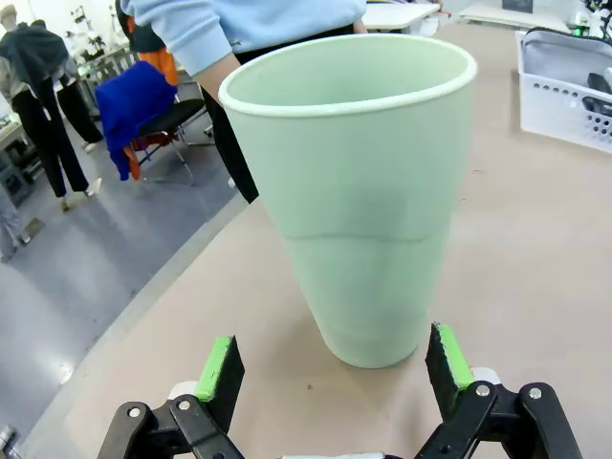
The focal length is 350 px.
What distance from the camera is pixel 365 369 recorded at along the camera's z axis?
0.629ft

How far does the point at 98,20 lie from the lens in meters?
3.511

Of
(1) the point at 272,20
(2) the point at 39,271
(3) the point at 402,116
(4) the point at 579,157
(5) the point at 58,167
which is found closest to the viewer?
(3) the point at 402,116

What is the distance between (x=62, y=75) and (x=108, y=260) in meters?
1.655

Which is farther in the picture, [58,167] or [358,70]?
[58,167]

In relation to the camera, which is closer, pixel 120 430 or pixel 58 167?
pixel 120 430

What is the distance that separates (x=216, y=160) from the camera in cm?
219.5

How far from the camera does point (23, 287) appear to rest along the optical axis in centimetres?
165.4

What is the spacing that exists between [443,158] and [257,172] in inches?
2.26

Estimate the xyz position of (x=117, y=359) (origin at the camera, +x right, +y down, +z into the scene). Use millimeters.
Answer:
(-143, 94, 223)

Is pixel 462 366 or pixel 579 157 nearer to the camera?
pixel 462 366

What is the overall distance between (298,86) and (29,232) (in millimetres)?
2930

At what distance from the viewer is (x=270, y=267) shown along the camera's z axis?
0.869 feet

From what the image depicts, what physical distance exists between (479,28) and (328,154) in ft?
3.229

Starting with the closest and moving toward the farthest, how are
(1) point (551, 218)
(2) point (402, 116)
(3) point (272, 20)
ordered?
(2) point (402, 116) → (1) point (551, 218) → (3) point (272, 20)

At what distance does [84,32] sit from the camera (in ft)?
11.745

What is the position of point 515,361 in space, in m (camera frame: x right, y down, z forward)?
(0.125, 0.076, 0.171)

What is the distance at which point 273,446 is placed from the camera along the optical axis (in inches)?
6.55

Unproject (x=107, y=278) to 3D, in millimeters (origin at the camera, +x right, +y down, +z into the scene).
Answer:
(-1019, 225, 1563)

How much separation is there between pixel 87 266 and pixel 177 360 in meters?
1.849

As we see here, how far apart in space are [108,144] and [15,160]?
2.151m

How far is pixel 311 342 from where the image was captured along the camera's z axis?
0.212 m

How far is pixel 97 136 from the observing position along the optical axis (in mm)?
3040
